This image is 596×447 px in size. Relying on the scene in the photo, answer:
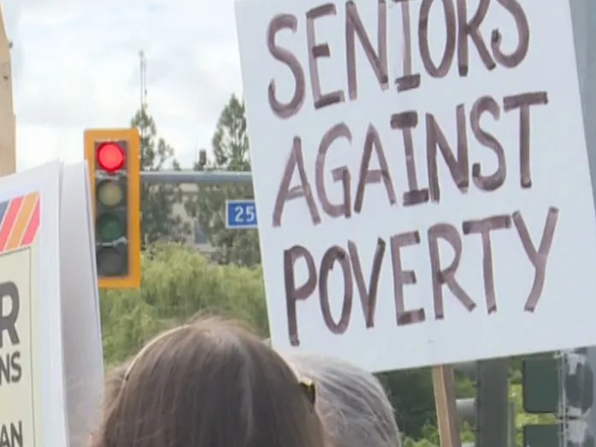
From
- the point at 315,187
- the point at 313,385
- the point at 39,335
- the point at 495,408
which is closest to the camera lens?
the point at 313,385

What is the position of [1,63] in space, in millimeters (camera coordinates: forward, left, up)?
(4785, 704, 380)

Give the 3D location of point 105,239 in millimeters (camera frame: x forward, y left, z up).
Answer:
(13471, 1284, -108)

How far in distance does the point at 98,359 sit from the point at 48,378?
0.13m

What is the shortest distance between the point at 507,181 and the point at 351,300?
44 centimetres

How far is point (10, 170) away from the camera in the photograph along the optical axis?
15.3ft

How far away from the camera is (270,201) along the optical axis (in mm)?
4660

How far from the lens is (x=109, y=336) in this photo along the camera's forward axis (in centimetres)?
5088

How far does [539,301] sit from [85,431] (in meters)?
1.07

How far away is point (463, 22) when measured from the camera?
4645 mm

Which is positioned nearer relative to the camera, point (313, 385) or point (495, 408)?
point (313, 385)

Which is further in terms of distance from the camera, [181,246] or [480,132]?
[181,246]

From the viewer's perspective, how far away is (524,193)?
450 centimetres

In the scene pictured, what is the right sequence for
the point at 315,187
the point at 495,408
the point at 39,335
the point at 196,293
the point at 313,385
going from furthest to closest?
the point at 196,293
the point at 495,408
the point at 315,187
the point at 39,335
the point at 313,385

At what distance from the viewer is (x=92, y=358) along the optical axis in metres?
3.99

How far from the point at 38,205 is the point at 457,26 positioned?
44.6 inches

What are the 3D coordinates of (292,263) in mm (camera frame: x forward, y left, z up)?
(4640, 12, -92)

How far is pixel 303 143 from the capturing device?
185 inches

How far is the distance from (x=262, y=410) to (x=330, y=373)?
877 mm

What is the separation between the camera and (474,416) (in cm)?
1482

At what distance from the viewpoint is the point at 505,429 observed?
14246 mm

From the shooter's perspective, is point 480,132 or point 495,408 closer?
point 480,132

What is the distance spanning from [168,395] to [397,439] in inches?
38.5
